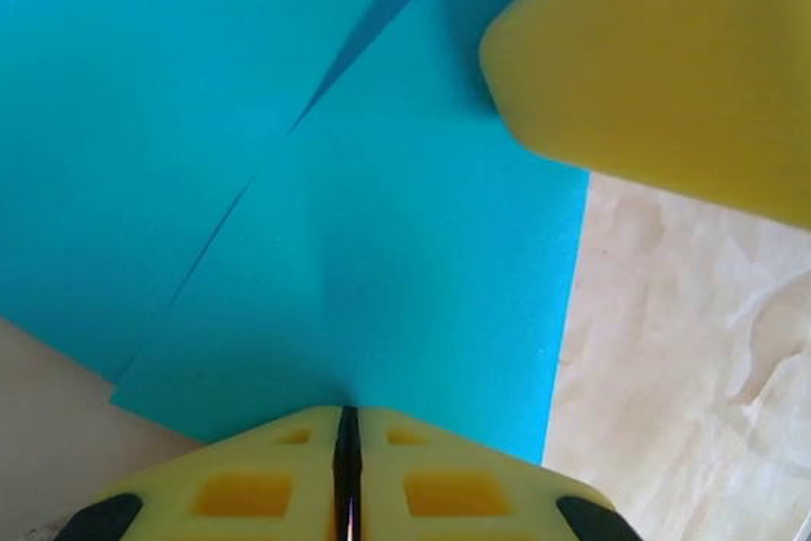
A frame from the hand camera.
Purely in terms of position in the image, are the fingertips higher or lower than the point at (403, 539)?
Higher
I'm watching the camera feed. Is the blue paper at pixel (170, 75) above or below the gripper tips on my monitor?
Above
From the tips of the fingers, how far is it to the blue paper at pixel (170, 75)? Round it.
Roughly 2 in
